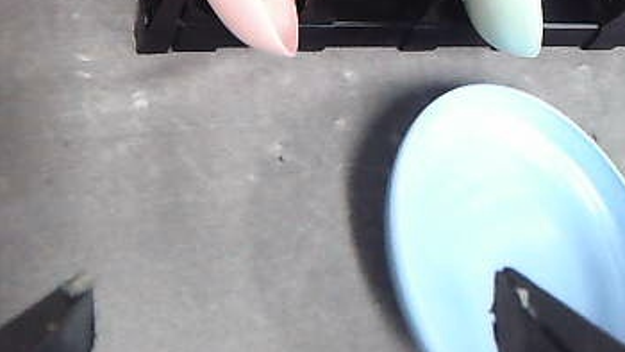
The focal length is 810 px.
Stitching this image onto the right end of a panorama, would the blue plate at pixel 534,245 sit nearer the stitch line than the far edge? no
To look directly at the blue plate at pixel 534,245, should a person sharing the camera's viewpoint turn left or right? right
